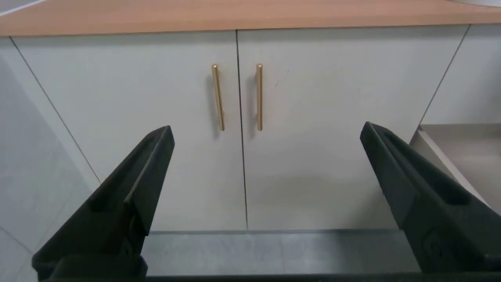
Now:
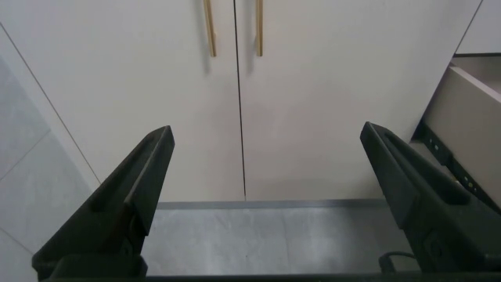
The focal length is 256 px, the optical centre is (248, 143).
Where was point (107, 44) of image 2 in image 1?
[135, 118]
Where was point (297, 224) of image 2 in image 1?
[293, 248]
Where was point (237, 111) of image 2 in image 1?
[241, 164]
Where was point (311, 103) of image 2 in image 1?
[303, 158]
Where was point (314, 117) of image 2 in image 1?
[306, 168]
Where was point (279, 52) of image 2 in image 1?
[276, 123]
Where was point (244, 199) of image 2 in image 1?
[246, 228]
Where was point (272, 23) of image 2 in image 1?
[270, 104]
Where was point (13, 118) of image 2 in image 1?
[55, 174]
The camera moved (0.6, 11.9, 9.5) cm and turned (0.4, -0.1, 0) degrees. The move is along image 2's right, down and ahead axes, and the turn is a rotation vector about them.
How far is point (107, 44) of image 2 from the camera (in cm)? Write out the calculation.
In image 1: (135, 118)
Lens distortion: small
With the camera's turn undone = (135, 118) rotated by (-0.4, 0.1, 0) degrees = (136, 120)
Shift in y = 120 - 44 = 76 px
Pixels from centre = 120 - 143 = -23 px
Depth = (focal length * move down - pixels from centre * move ahead) / shift = (256 * 11.9 - (-23) * 9.5) / 76 = (3046.4 - (-218.5)) / 76 = 3264.9 / 76 = 43.0 cm
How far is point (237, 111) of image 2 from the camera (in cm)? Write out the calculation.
In image 1: (241, 164)
Lens distortion: small
With the camera's turn undone = (241, 164) rotated by (-0.4, 0.1, 0) degrees = (241, 166)
Shift in y = 166 - 111 = 55 px
Pixels from centre = 166 - 143 = 23 px
Depth = (focal length * move down - pixels from centre * move ahead) / shift = (256 * 11.9 - 23 * 9.5) / 55 = (3046.4 - 218.5) / 55 = 2827.9 / 55 = 51.4 cm
